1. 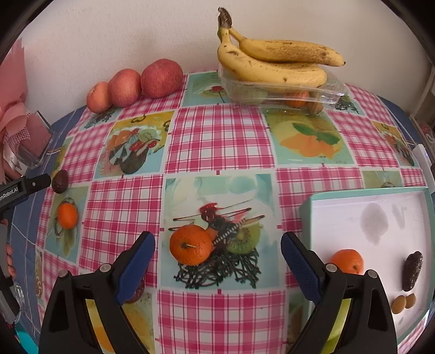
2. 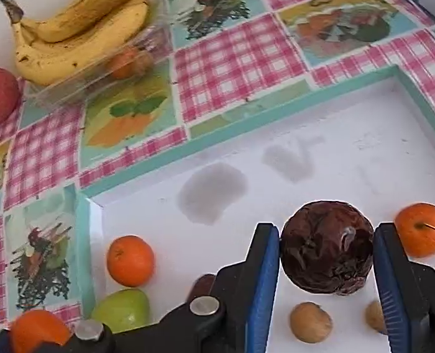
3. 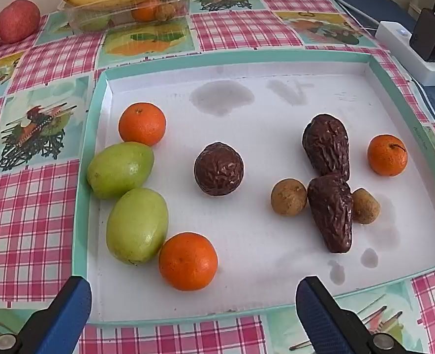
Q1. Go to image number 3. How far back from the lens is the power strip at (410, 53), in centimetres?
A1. 32.1

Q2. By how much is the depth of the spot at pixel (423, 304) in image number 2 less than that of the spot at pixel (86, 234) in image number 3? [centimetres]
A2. 11.6

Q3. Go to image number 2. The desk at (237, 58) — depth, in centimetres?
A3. 36.3

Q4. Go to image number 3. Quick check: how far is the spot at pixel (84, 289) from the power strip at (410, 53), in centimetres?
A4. 43.4

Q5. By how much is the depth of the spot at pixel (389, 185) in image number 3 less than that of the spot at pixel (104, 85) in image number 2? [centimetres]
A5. 18.6

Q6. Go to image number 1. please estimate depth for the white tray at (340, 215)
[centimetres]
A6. 14.0

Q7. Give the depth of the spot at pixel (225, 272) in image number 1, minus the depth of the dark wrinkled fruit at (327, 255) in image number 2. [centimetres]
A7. 2.8

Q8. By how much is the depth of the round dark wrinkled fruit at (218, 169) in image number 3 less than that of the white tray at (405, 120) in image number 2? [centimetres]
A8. 6.6

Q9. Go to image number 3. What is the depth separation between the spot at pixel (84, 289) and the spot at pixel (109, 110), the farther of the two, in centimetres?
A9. 17.6

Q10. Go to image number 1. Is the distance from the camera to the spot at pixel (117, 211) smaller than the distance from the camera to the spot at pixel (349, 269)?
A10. no

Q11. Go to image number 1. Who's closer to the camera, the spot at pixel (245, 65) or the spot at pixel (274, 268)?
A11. spot at pixel (274, 268)

